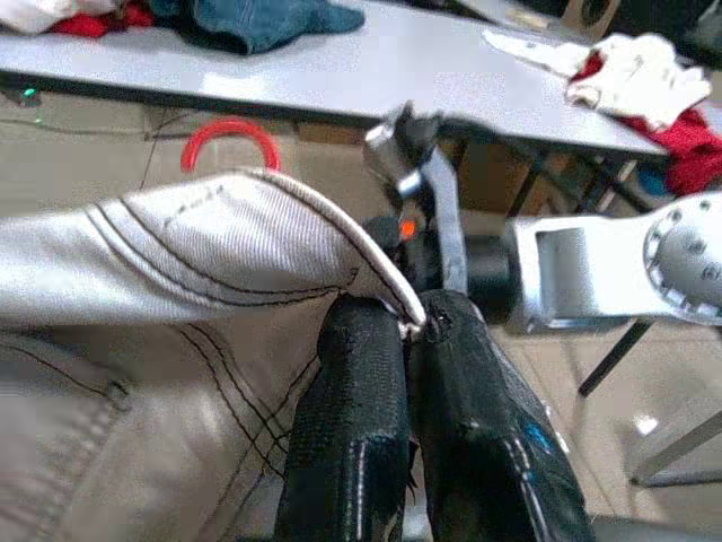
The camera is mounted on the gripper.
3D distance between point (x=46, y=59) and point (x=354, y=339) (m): 0.51
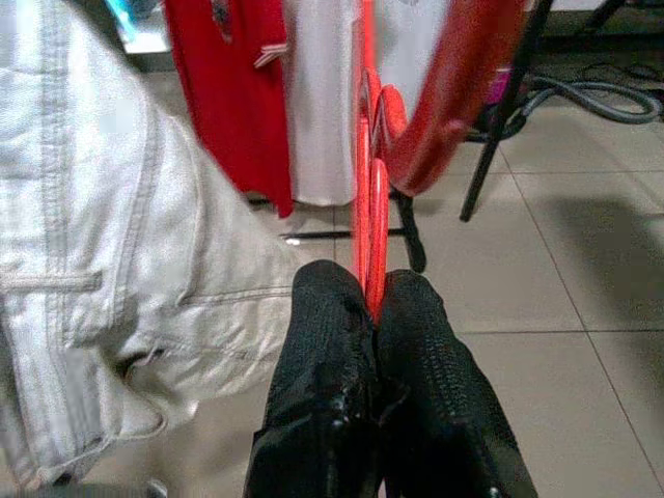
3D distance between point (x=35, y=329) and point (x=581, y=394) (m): 0.85
